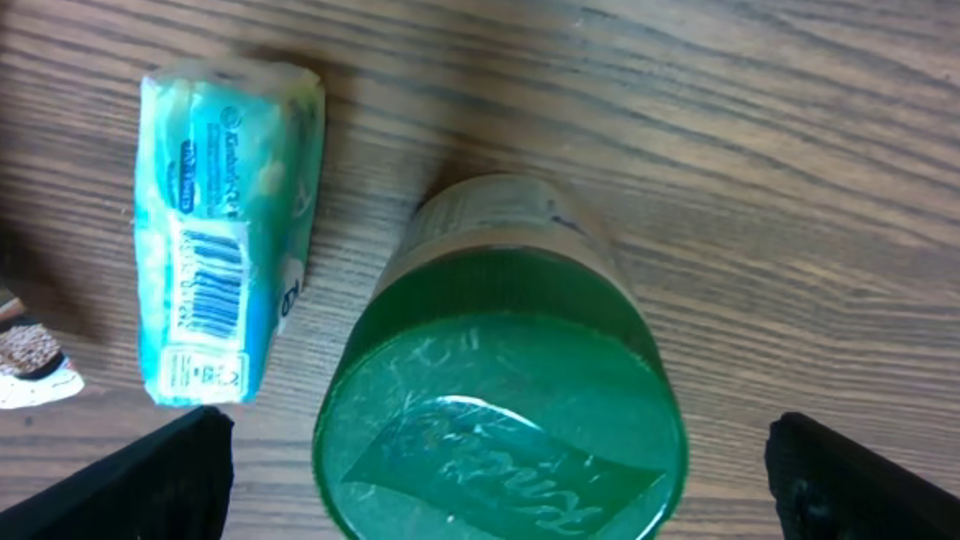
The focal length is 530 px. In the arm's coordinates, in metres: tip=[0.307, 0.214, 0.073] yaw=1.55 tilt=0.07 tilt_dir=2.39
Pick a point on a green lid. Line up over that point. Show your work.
Green lid: at (494, 425)
Where the gripper would land: (512, 437)
Offset right in the image ≈ -0.003 m
Offset up in the image ≈ 0.007 m
Image right, in the arm's axes = (cos(yaw), sin(yaw)) = (cos(1.55), sin(1.55)) = (0.021, 1.000)
Image up, in the arm's axes = (-sin(yaw), cos(yaw)) = (-1.000, 0.021)
Move = offset right * image right + offset up * image up = -0.003 * (0.021, 1.000) + 0.007 * (-1.000, 0.021) = (-0.007, -0.003) m
Goal = tip + move = (0.307, 0.214) + (-0.007, -0.003) = (0.300, 0.211) m
Distance to move = sqrt((-0.007)^2 + (-0.003)^2) = 0.008 m
Lined up already (within 0.02 m)? 0.008 < 0.02, so yes
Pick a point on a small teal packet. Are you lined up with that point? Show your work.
Small teal packet: at (214, 278)
Where the gripper would land: (512, 437)
Offset right in the image ≈ -0.064 m
Offset up in the image ≈ 0.018 m
Image right, in the arm's axes = (cos(yaw), sin(yaw)) = (cos(1.55), sin(1.55)) = (0.021, 1.000)
Image up, in the arm's axes = (-sin(yaw), cos(yaw)) = (-1.000, 0.021)
Move = offset right * image right + offset up * image up = -0.064 * (0.021, 1.000) + 0.018 * (-1.000, 0.021) = (-0.019, -0.064) m
Goal = tip + move = (0.307, 0.214) + (-0.019, -0.064) = (0.288, 0.150) m
Distance to move = sqrt((-0.019)^2 + (-0.064)^2) = 0.067 m
Lined up (within 0.02 m)? 0.067 >= 0.02, so no
